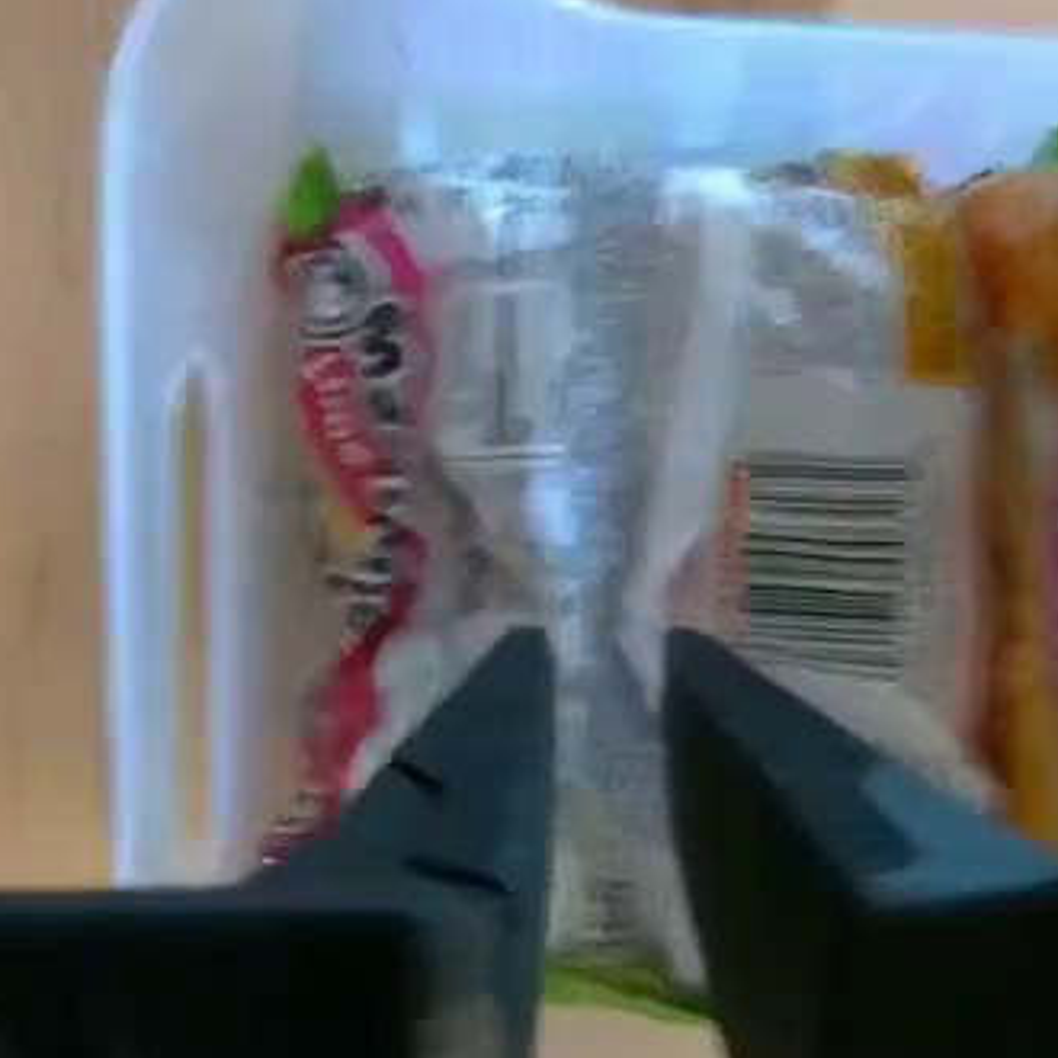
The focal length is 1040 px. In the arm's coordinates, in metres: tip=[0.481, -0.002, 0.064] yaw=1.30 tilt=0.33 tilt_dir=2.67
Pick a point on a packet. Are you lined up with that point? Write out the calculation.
Packet: at (527, 463)
Spot straight below the gripper: (585, 631)
Error right in the image ≈ -0.007 m
Error up in the image ≈ 0.022 m
Image right, in the arm's axes = (cos(yaw), sin(yaw)) = (cos(1.30), sin(1.30)) = (0.267, 0.964)
Image up, in the arm's axes = (-sin(yaw), cos(yaw)) = (-0.964, 0.267)
Move = error right × image right + error up × image up = -0.007 × (0.267, 0.964) + 0.022 × (-0.964, 0.267) = (-0.023, -0.001) m
Target = tip + move = (0.481, -0.002) + (-0.023, -0.001) = (0.458, -0.003) m
Length of the move = √((-0.023)² + (-0.001)²) = 0.023 m
Lined up (within 0.02 m)? 0.023 ≥ 0.02, so no
